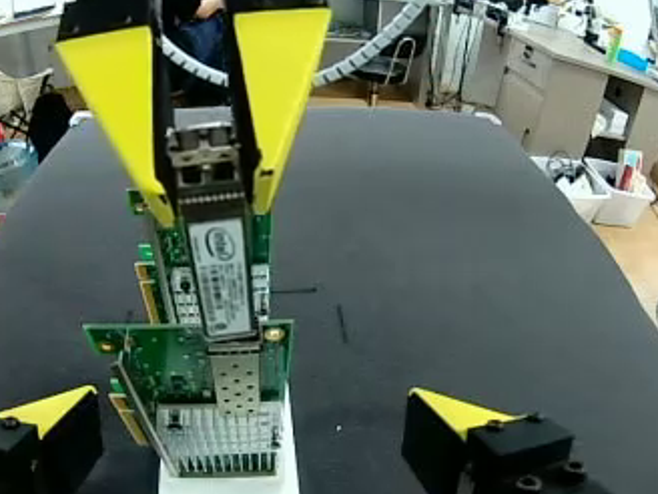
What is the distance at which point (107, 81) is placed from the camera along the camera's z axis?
100 millimetres

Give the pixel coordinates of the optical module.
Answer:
(203,151)

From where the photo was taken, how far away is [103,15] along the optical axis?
10.1cm

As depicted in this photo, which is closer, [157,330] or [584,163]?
[157,330]

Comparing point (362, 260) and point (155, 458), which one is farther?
point (362, 260)

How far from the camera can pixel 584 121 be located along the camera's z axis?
69.58 inches

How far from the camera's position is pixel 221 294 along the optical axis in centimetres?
11.0

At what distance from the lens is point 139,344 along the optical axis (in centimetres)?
12.3

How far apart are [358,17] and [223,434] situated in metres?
2.825

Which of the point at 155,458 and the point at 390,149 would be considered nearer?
the point at 155,458

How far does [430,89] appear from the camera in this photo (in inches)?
100.30

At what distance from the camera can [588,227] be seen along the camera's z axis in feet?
1.521

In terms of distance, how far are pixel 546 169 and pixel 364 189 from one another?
5.665ft

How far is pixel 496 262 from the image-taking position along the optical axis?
1.299 feet

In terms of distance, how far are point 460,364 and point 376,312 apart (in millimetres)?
79

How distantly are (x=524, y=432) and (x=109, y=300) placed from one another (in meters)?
0.316

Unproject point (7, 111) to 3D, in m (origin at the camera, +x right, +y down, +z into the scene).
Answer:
(-1.516, -0.666, 1.514)

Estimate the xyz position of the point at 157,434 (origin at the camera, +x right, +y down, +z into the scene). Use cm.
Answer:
(-7.0, 8.1, 15.6)
